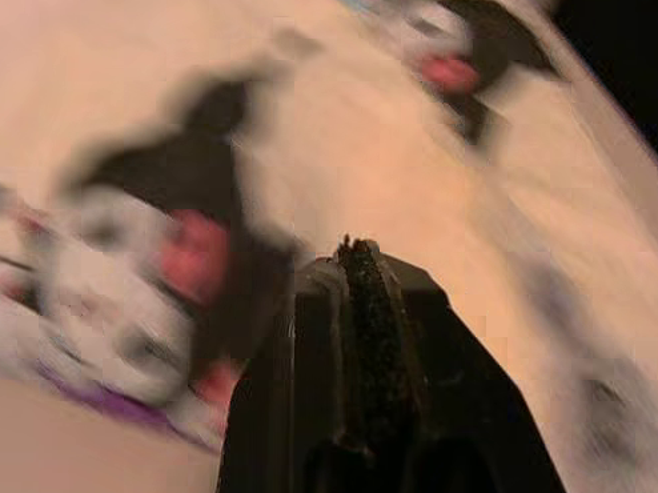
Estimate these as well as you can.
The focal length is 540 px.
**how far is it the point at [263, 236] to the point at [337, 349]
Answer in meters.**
~0.138 m

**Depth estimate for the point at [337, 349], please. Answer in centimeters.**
~7.2 cm

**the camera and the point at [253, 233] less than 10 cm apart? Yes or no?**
No

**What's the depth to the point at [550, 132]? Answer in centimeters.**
~33.2 cm

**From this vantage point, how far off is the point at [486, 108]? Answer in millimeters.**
~340 mm

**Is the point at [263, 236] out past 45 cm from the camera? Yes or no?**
No

